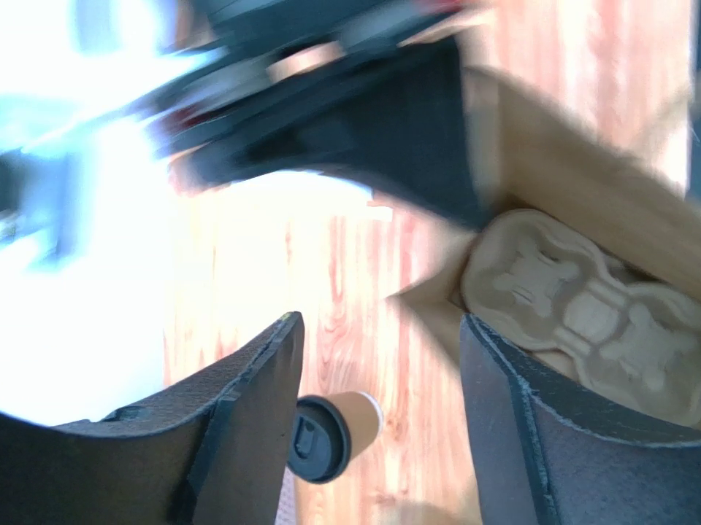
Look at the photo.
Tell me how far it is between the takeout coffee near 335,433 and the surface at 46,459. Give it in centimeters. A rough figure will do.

The takeout coffee near 335,433 and the surface at 46,459 are 44 cm apart.

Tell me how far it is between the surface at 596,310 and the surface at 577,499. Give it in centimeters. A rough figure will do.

The surface at 596,310 and the surface at 577,499 are 39 cm apart.

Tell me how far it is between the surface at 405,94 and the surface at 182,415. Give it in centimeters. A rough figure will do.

The surface at 405,94 and the surface at 182,415 are 12 cm apart.

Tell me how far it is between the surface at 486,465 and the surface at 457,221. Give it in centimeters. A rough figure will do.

The surface at 486,465 and the surface at 457,221 are 10 cm apart.

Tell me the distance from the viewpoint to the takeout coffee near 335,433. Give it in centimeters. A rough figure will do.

In camera coordinates, the takeout coffee near 335,433 has a depth of 46 cm.

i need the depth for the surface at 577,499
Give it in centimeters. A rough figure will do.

The surface at 577,499 appears at a camera distance of 6 cm.

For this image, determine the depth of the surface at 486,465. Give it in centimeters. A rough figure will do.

In camera coordinates, the surface at 486,465 has a depth of 11 cm.

